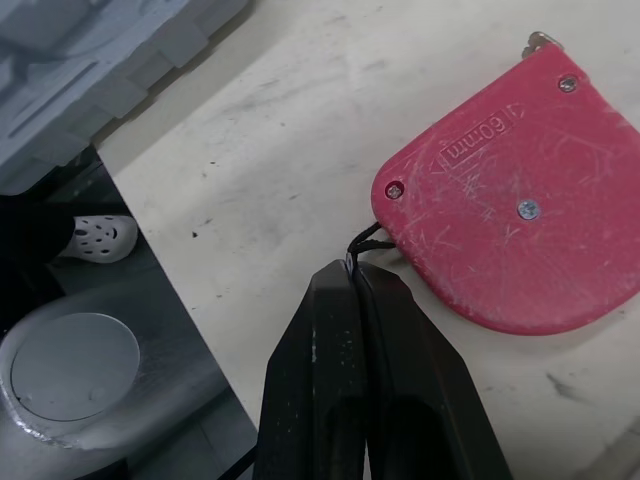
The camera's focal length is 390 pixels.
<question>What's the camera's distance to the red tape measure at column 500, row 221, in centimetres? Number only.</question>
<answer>8.7</answer>
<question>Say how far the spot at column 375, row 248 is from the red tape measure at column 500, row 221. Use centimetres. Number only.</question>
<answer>3.1</answer>
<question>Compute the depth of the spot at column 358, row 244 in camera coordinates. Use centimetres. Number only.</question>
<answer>10.3</answer>
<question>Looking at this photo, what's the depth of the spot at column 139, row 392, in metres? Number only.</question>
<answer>0.201</answer>
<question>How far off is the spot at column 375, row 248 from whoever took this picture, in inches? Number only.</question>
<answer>4.0</answer>
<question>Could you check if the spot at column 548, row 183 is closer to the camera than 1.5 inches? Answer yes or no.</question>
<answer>no</answer>
